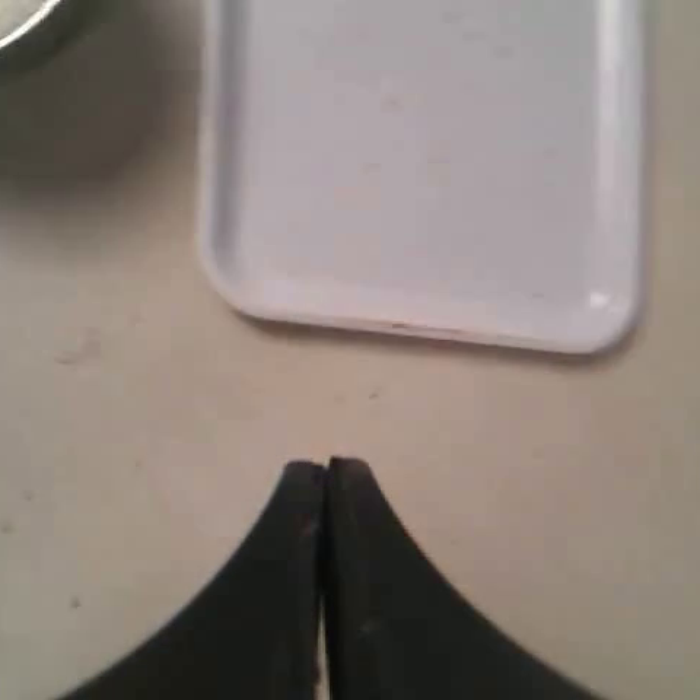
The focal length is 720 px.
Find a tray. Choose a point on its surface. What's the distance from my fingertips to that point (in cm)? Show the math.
Where the fingertips would meet: pixel (328, 511), depth ≈ 12.0 cm
Tray: pixel (423, 164), depth ≈ 32.6 cm
Ahead = object depth - fingertip depth = 32.6 - 12.0 = 20.6 cm
Right of the fingertips ≈ 4.2 cm
Down from the fingertips ≈ -10.3 cm
Straight-line distance = √(ahead² + right² + down²) = √(20.6² + 4.2² + (-10.3)²) = 23.4 cm
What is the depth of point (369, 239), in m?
0.32
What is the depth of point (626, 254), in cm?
33.1
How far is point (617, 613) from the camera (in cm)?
32.8
